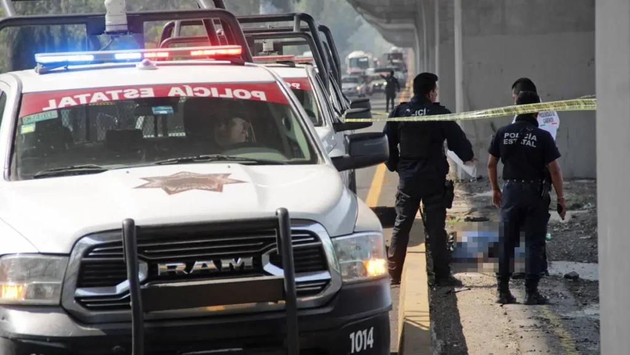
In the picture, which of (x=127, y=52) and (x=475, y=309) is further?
(x=475, y=309)

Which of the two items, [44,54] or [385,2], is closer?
[44,54]

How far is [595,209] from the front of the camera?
79.5 ft

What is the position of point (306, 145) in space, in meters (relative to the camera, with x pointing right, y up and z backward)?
(-0.04, 0.17, -10.76)

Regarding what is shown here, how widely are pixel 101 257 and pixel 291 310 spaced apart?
78 centimetres

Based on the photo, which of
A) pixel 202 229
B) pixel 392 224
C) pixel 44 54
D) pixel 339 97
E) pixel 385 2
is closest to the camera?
pixel 202 229

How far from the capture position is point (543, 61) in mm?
31609

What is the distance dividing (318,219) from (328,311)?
0.42m

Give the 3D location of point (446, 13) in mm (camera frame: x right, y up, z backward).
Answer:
(3306, 4092, -50031)

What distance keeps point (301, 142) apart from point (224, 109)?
464 millimetres

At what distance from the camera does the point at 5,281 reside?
26.1 ft

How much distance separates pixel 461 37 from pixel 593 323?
62.6ft

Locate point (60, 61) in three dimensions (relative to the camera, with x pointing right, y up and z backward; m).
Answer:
(-1.50, 0.68, -11.78)

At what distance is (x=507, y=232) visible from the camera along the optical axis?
49.1 feet

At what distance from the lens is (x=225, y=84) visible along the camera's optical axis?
1110cm

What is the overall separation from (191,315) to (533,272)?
718 centimetres

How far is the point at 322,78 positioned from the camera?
24.7 m

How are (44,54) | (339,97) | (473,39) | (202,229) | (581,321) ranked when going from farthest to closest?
1. (473,39)
2. (339,97)
3. (581,321)
4. (44,54)
5. (202,229)

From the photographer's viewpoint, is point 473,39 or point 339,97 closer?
point 339,97

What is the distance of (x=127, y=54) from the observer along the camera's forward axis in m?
12.5

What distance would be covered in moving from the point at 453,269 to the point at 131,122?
723 cm

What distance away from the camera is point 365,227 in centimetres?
899

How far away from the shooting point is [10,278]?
26.1 feet
